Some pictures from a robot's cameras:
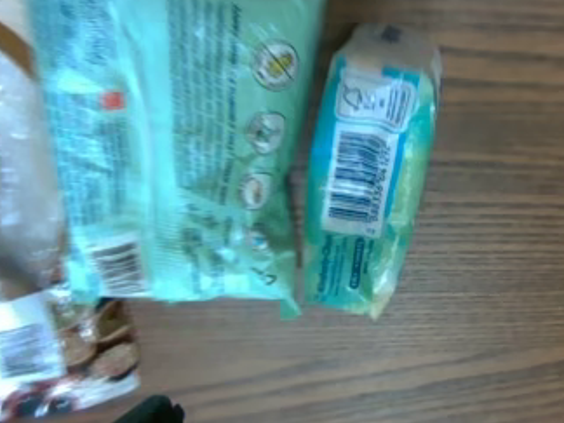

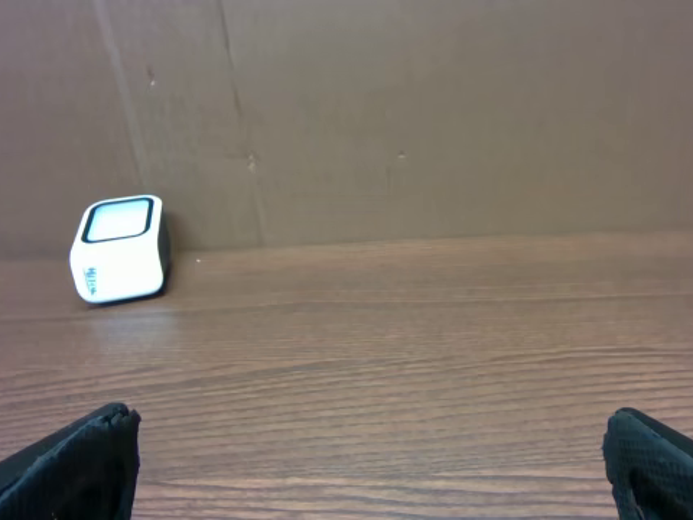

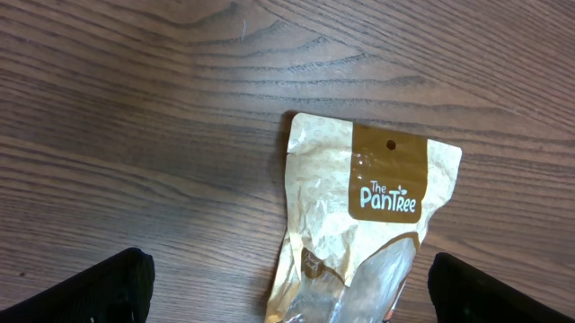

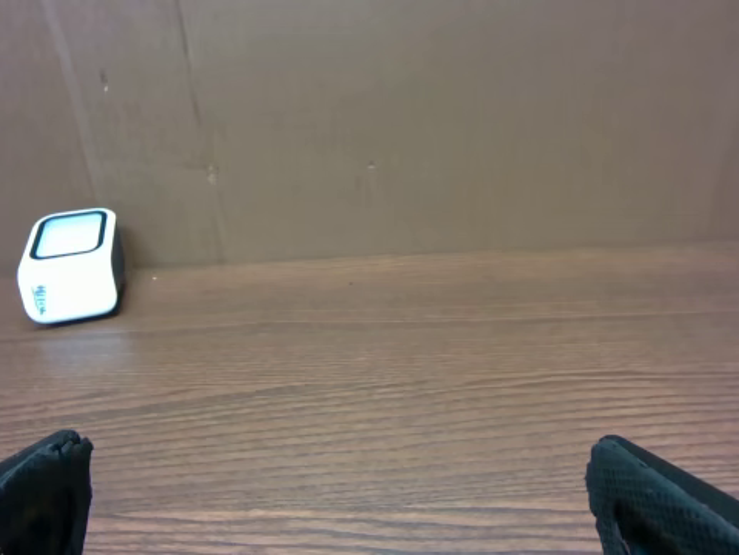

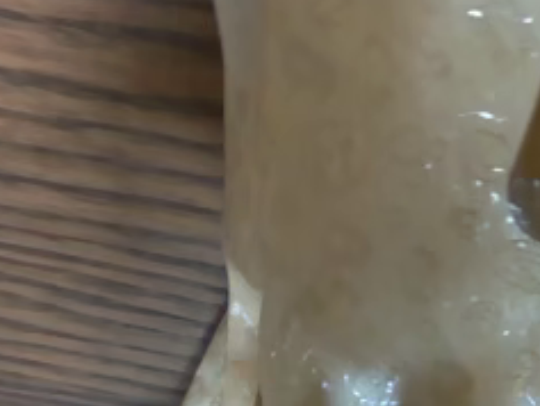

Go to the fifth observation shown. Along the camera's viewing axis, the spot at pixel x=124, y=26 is 12 centimetres out.
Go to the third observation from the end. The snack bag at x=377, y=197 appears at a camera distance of 20 centimetres.
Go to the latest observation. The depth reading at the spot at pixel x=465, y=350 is 9 centimetres.
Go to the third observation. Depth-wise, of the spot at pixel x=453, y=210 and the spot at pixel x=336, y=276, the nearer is the spot at pixel x=336, y=276.
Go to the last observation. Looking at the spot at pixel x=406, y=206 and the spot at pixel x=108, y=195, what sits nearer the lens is the spot at pixel x=406, y=206.
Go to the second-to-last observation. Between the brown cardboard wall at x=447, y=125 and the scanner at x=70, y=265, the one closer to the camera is the scanner.
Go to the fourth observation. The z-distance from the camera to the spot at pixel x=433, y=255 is 64 centimetres.
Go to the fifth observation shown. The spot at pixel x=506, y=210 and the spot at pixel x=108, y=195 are 7 centimetres apart.
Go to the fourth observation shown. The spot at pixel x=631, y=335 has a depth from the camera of 46 centimetres.
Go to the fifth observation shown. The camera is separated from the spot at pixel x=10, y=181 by 13 centimetres.
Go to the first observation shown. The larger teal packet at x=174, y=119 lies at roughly 16 centimetres from the camera.
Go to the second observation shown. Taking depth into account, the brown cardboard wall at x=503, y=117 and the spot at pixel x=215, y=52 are 35 centimetres apart.
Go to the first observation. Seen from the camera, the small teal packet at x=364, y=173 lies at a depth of 14 centimetres.
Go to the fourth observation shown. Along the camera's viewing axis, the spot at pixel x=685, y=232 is 64 centimetres out.
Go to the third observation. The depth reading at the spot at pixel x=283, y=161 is 22 centimetres.
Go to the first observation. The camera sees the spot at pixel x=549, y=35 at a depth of 17 centimetres.
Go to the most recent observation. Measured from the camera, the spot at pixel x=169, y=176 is 12 centimetres away.
